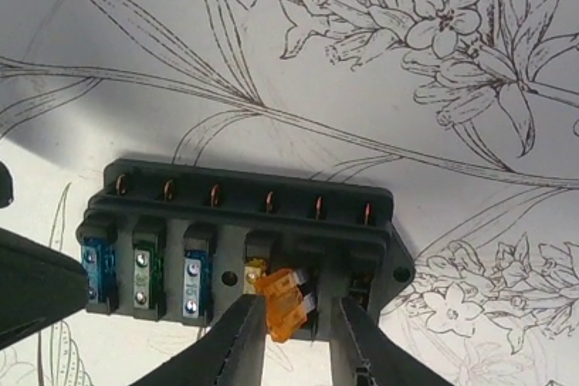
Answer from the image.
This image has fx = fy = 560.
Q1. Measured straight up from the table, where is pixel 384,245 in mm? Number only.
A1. 25

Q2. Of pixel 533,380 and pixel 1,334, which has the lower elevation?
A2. pixel 533,380

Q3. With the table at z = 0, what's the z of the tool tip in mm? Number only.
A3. 46

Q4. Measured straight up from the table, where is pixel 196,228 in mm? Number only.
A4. 23

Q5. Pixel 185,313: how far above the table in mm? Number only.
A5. 28

